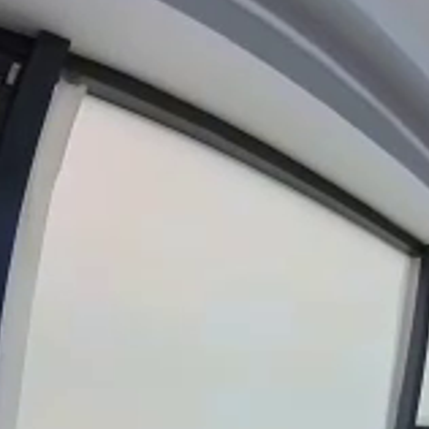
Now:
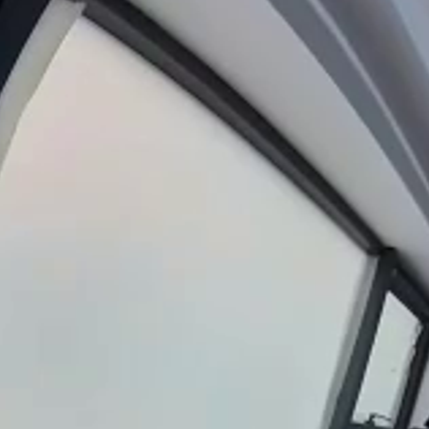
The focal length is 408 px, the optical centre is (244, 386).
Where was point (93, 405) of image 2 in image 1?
out of view
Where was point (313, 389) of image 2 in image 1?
[372, 399]
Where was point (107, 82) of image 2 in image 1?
[122, 148]
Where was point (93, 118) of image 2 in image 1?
[115, 182]
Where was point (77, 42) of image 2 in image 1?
[88, 118]
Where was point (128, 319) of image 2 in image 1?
[175, 355]
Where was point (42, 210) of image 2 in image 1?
[83, 271]
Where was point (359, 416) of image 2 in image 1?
[425, 419]
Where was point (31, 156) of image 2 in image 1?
[66, 226]
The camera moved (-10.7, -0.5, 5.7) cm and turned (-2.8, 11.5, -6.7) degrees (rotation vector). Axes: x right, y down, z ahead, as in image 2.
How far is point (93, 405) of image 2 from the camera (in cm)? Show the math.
Match in image 1: out of view, so can't triangulate
Estimated depth ≈ 99.7 cm
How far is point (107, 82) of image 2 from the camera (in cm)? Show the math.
Match in image 1: (122, 148)
Lens distortion: too large to triangulate
Estimated depth ≈ 79.9 cm
